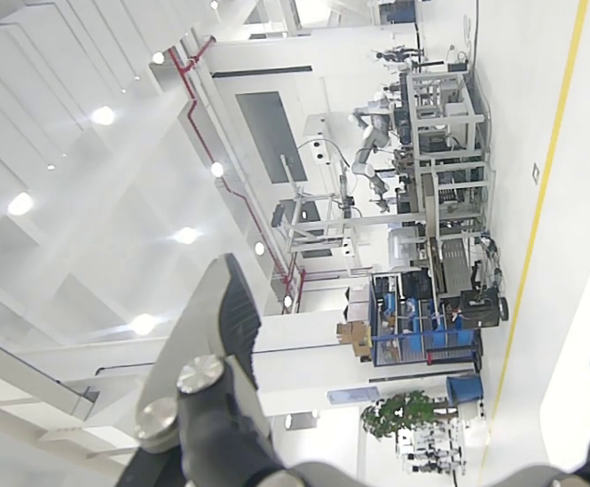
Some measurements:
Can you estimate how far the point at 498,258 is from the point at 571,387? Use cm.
380.1 cm

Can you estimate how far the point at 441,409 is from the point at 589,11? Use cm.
582.0 cm

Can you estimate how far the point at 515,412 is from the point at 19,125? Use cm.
483.8 cm

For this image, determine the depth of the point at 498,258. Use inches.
153.8 in

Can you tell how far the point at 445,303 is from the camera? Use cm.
461.3 cm

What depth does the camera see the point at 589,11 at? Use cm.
152.1 cm

